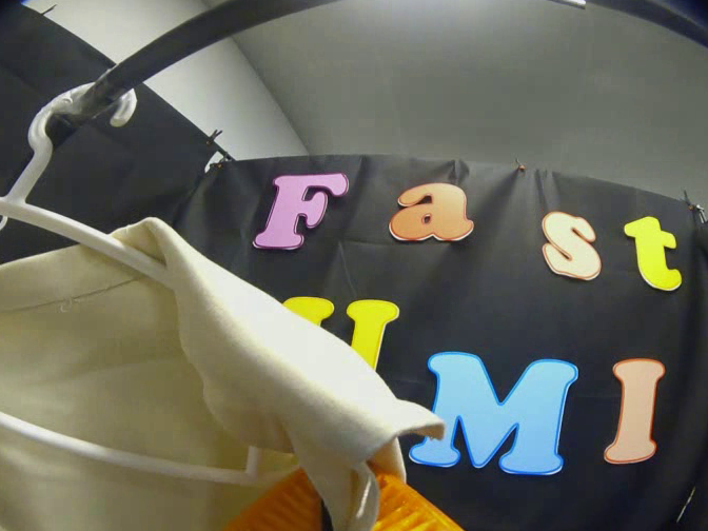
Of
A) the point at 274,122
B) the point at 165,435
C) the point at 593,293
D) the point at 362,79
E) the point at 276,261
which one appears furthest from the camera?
the point at 274,122

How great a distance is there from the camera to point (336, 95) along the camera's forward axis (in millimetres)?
2304

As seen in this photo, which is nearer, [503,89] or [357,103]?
[503,89]

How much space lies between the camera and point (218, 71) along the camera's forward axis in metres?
1.972

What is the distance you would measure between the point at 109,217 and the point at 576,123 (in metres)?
2.687

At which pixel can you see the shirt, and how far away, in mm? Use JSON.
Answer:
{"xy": [89, 398], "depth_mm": 130}

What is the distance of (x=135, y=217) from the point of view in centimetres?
102.0

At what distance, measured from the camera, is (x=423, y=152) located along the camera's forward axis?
2.607m

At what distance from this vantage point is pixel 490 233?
2.793 feet

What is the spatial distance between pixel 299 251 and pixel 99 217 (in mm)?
742

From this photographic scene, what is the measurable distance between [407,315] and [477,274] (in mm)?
212

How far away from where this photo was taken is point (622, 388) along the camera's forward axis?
54.6 cm

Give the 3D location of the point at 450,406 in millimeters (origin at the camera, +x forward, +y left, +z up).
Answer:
(633, -207, -329)

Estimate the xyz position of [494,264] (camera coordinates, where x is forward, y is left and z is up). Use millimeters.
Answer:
(795, -351, 10)

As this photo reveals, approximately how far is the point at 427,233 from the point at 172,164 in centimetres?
102.5

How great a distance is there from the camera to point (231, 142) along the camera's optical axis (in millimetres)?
2213

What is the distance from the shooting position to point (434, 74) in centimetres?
188.1

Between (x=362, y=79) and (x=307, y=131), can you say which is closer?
(x=362, y=79)
